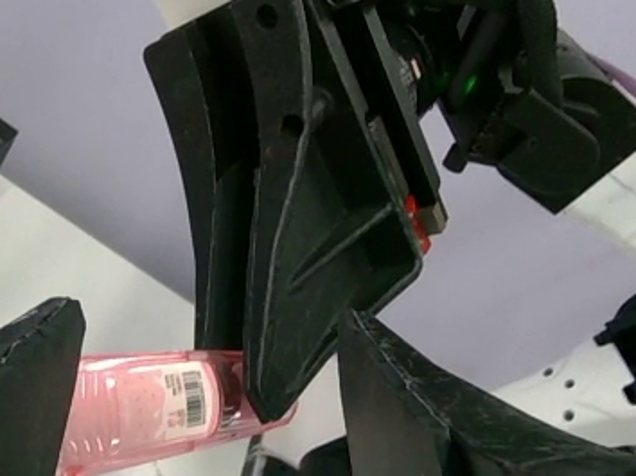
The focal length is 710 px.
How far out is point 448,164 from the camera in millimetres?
324

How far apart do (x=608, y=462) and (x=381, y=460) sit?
0.04m

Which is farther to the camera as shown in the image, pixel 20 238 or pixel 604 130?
pixel 20 238

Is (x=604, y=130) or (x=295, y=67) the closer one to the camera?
(x=295, y=67)

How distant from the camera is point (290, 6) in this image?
19.9cm

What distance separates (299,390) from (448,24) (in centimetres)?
17.4

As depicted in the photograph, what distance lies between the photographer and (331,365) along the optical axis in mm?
869

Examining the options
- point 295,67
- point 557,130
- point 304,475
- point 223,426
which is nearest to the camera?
point 223,426

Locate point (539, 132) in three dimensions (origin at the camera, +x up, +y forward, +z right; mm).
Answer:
(43, 296, 88)

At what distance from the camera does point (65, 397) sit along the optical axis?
0.443 ft

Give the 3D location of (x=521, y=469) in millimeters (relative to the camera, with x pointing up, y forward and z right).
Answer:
(-21, 67, 19)

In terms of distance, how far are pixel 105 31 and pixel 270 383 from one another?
0.59 meters

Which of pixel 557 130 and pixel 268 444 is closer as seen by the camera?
pixel 557 130

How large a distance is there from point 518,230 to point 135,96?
421 millimetres

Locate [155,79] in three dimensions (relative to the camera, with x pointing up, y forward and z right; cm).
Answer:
(5.2, 22.7, -5.3)

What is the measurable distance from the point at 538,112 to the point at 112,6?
51.1 centimetres

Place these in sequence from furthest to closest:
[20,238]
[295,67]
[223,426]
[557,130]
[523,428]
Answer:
1. [20,238]
2. [557,130]
3. [295,67]
4. [223,426]
5. [523,428]

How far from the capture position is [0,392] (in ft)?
0.32

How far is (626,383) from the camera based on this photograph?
0.47 m

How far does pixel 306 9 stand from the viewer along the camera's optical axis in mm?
205

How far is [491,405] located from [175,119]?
0.519 ft

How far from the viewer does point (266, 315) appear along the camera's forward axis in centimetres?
18.8

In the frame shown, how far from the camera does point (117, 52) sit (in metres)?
0.70
